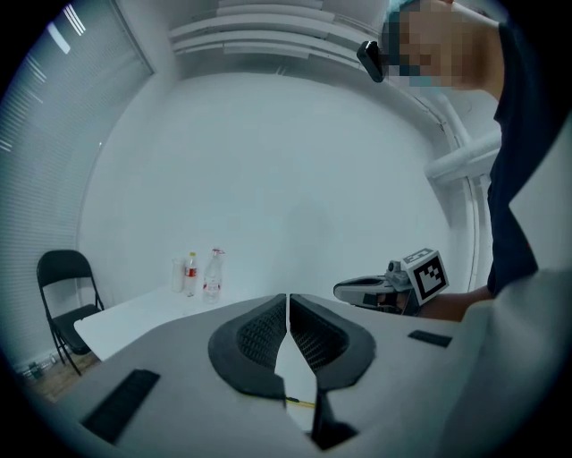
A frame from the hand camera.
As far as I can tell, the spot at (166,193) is 69.5 cm from the camera.
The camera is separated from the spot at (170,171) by 71.2 cm.
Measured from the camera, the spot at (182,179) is 71.7 cm away.
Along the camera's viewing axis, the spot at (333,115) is 88.4 cm out.
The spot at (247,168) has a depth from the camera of 76.7 cm.
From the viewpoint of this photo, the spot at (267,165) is 77.9 cm away.
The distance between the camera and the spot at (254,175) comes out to 76.6 cm.
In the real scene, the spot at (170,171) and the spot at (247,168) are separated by 55.9 cm, point to point.
